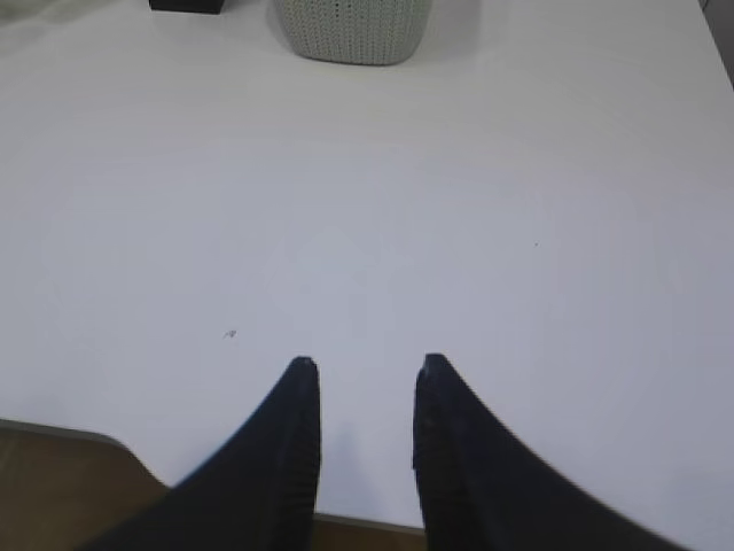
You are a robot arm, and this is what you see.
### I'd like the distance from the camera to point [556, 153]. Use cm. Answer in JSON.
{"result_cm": 46}

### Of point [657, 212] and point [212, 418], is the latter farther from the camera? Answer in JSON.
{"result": false}

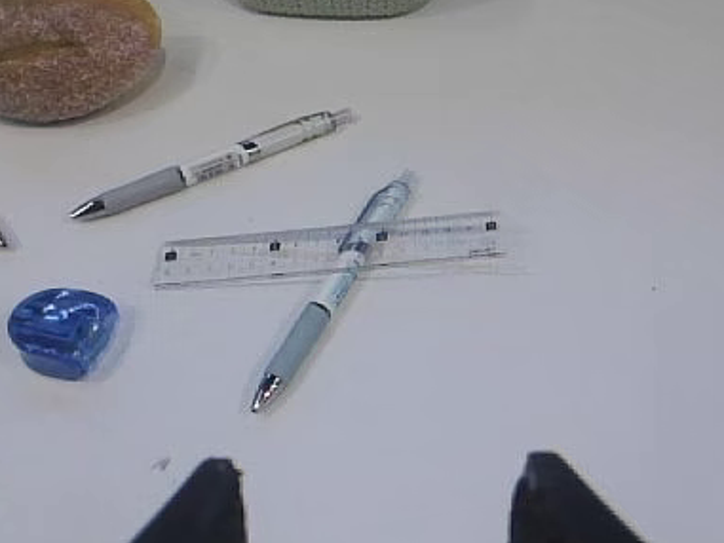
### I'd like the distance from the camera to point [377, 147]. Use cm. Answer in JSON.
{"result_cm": 48}

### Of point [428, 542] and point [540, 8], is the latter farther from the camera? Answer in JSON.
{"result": true}

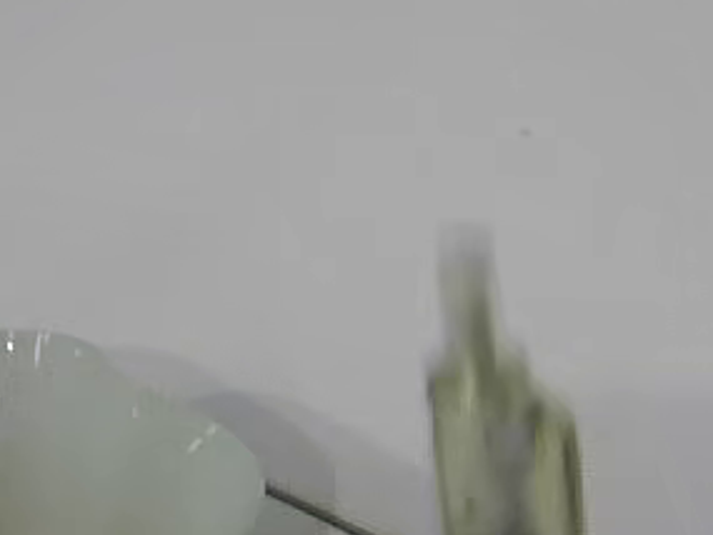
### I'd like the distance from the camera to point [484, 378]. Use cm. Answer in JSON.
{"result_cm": 36}

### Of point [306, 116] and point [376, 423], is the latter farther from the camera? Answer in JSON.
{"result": false}

